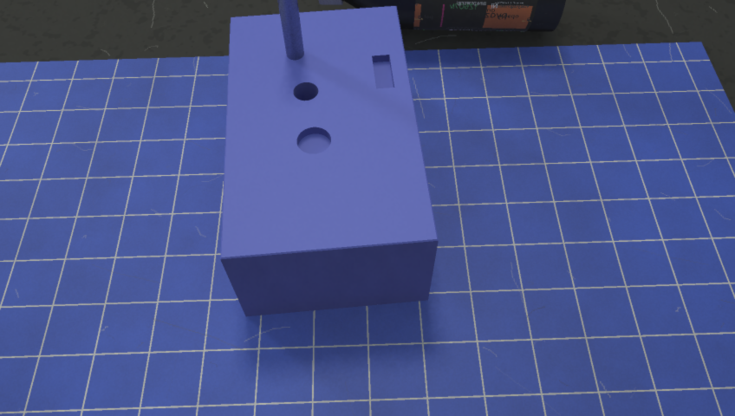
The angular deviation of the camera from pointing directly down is 33 degrees.
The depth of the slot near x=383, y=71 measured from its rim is 0.4 centimeters.
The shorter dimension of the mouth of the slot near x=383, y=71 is 0.8 centimeters.
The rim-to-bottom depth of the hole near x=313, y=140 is 0.4 centimeters.
